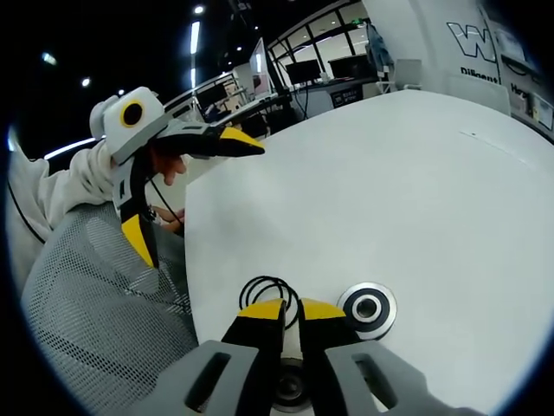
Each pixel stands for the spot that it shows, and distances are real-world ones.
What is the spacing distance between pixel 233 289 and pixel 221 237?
9.0 cm

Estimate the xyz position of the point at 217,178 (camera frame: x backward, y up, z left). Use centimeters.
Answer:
(-41.8, 8.4, 16.4)

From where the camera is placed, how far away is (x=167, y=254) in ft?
0.750

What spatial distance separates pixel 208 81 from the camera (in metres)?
4.189

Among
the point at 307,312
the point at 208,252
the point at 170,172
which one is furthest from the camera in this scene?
the point at 208,252

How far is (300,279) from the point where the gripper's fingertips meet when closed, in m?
0.030

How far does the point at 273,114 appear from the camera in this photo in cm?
268.0

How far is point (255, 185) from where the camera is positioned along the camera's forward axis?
1.029 ft

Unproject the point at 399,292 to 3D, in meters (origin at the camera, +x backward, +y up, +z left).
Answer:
(-0.111, -0.060, -0.087)

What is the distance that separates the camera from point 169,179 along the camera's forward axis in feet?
0.656

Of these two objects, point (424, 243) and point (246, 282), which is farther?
point (246, 282)

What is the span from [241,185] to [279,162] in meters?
0.087

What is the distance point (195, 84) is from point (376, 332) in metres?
6.259

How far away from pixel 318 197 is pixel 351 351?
19.6 centimetres

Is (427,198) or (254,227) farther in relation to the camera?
(254,227)

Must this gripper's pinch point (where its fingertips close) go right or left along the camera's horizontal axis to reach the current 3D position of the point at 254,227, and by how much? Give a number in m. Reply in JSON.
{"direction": "left", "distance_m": 0.043}

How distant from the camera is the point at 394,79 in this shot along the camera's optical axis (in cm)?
149.9

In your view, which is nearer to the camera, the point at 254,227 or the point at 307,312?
the point at 307,312

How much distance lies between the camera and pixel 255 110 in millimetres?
621

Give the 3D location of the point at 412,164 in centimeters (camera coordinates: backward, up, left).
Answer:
(-21.4, 7.1, -18.5)

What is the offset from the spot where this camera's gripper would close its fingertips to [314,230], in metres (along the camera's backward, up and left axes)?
(-0.065, 0.043, -0.027)

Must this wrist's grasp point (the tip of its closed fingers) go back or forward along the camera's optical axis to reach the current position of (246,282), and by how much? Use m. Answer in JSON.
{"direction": "forward", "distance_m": 0.045}

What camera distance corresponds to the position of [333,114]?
1.714 feet

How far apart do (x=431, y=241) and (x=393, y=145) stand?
0.697 feet

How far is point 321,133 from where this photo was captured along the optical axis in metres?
0.407

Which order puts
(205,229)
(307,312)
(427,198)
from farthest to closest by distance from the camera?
(205,229), (427,198), (307,312)

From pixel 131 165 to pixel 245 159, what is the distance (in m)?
0.323
